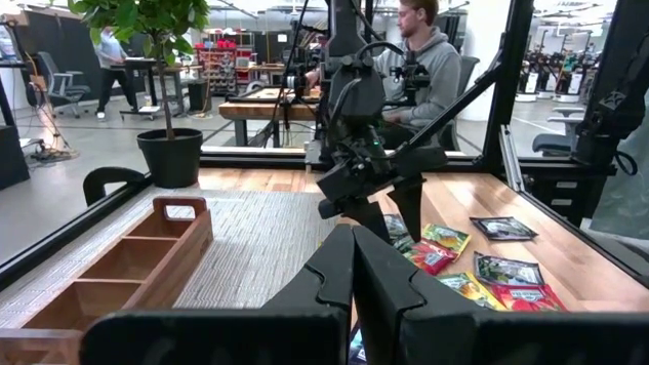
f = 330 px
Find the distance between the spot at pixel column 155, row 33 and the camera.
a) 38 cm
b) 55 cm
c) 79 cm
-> b) 55 cm
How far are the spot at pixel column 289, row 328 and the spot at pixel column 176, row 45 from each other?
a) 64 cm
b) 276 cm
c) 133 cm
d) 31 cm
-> a) 64 cm
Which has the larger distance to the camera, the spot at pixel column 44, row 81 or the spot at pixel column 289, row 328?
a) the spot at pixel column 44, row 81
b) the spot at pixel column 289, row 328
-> a) the spot at pixel column 44, row 81
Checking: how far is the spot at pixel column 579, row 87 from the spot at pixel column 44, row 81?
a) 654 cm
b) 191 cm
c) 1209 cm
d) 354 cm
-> a) 654 cm
